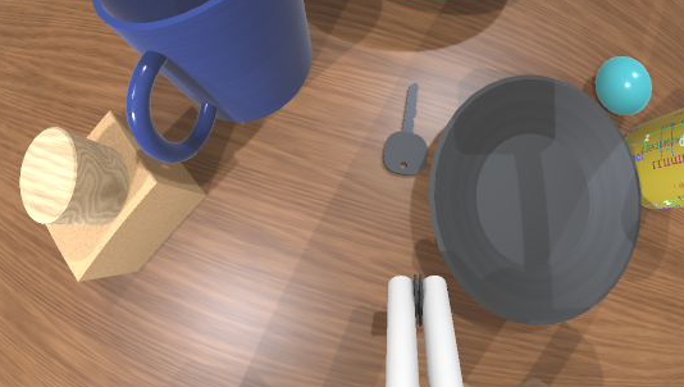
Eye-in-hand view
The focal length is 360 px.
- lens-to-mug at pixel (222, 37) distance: 12.0 centimetres
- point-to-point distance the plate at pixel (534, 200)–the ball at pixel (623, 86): 9.9 centimetres
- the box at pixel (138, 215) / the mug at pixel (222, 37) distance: 9.1 centimetres
